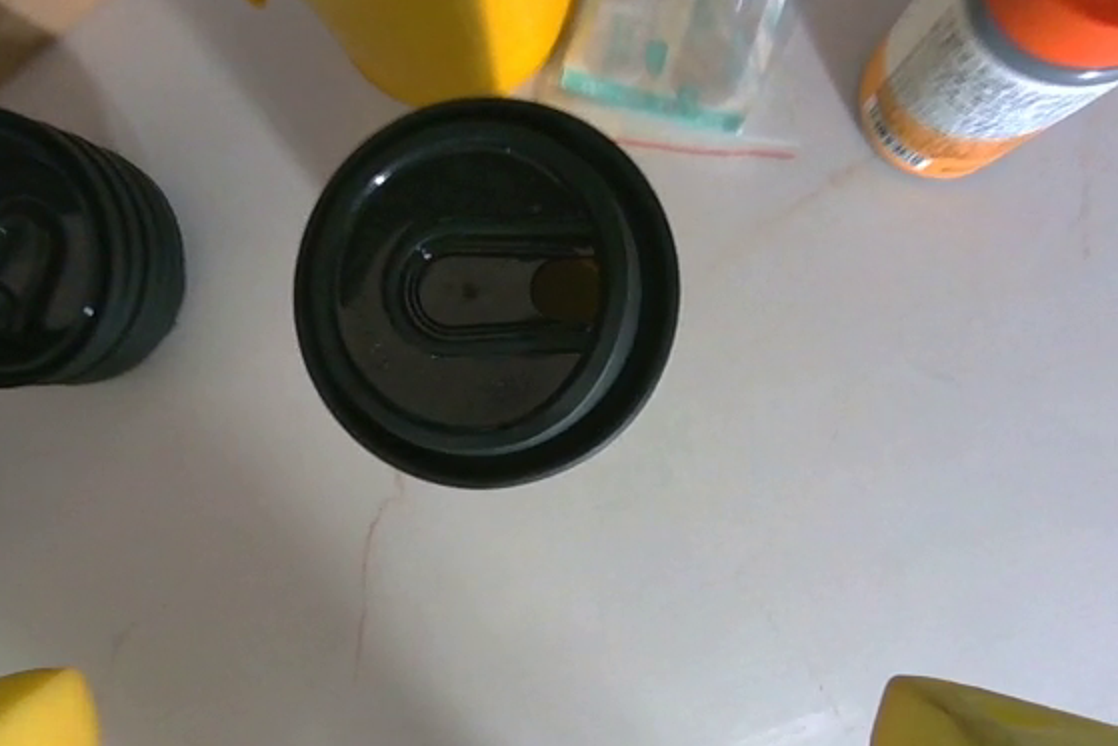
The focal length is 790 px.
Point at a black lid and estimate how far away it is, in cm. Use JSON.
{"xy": [489, 265], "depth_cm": 17.2}
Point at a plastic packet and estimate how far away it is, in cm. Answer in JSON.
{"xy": [675, 39], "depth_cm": 26.4}
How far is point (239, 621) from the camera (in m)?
0.314
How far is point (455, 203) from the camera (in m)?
0.167
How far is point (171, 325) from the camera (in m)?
0.294
